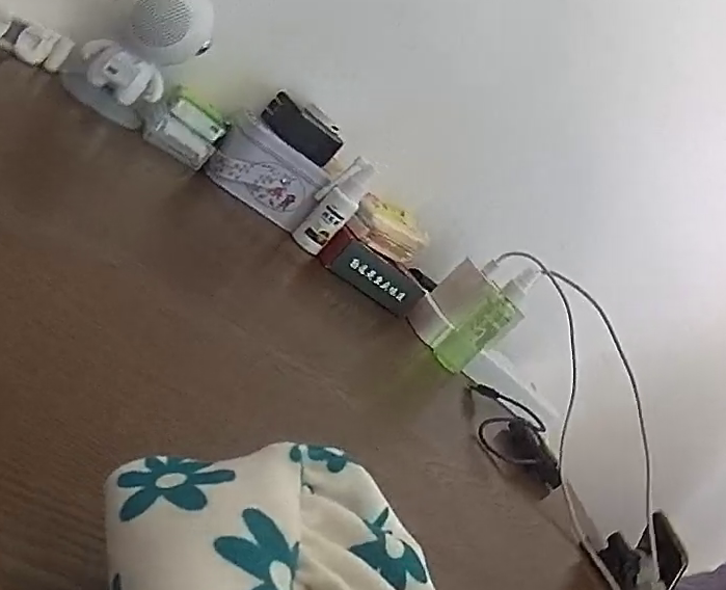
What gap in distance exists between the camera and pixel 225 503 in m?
0.155

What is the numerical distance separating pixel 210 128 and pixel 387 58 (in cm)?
19.3

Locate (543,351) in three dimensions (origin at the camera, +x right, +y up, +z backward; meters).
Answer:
(0.226, -0.062, -0.950)

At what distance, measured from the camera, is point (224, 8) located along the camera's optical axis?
0.661 meters

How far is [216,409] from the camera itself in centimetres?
32.4

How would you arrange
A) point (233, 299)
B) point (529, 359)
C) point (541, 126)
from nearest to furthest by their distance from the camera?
point (233, 299) → point (541, 126) → point (529, 359)

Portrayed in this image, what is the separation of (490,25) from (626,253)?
0.332 m

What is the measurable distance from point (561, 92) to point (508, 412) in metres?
0.343

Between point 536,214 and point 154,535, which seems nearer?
point 154,535

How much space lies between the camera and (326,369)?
18.60 inches

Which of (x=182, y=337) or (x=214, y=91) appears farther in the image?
(x=214, y=91)

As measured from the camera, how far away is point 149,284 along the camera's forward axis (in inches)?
14.98

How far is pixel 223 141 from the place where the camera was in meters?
0.658

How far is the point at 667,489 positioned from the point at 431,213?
65.8 cm

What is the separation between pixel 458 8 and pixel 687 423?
2.300ft

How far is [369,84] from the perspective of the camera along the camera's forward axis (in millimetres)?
733

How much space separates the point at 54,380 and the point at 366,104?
54.7cm

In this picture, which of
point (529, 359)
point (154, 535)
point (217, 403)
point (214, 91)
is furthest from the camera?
point (529, 359)

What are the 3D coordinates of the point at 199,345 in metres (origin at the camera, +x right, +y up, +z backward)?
(-0.078, -0.024, -0.365)

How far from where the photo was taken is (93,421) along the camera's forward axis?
0.250m

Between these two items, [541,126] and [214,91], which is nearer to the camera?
[214,91]

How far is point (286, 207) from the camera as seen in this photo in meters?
0.681

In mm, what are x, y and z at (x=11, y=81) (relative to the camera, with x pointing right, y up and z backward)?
(-242, 170, -512)
